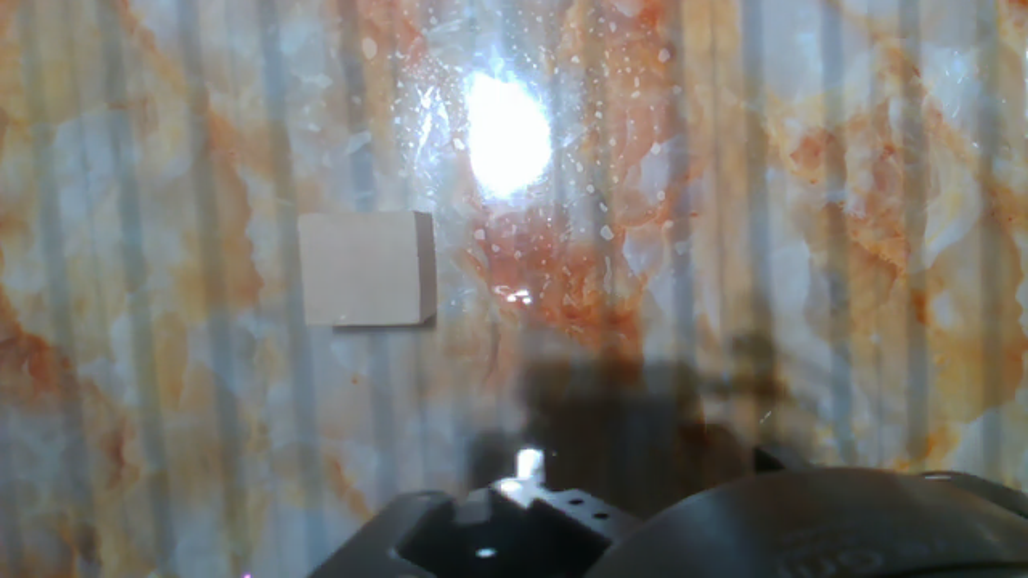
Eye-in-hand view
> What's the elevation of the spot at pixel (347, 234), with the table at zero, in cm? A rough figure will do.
Its height is 6cm.
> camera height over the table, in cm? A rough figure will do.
The camera is at 42cm.
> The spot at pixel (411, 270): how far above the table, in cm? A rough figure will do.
It's 6cm up.
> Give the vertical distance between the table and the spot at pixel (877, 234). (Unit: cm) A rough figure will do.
It's 0cm up.
